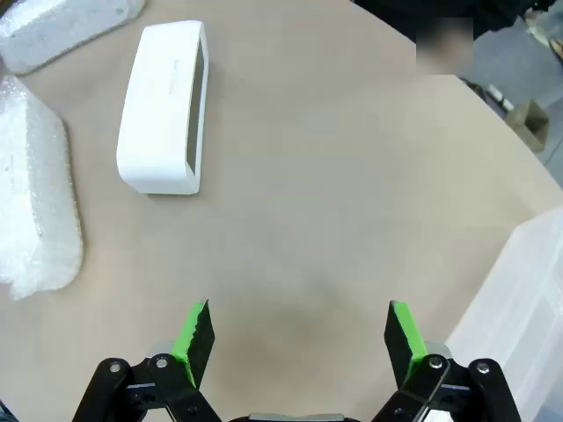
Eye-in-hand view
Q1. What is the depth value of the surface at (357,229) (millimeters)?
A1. 264mm

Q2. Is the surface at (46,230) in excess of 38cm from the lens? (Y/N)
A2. N

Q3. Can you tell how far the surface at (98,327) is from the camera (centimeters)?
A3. 23.0cm

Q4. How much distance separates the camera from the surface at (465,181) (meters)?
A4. 0.283m

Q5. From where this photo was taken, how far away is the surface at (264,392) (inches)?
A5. 9.2in

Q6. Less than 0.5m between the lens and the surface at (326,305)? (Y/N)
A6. Y

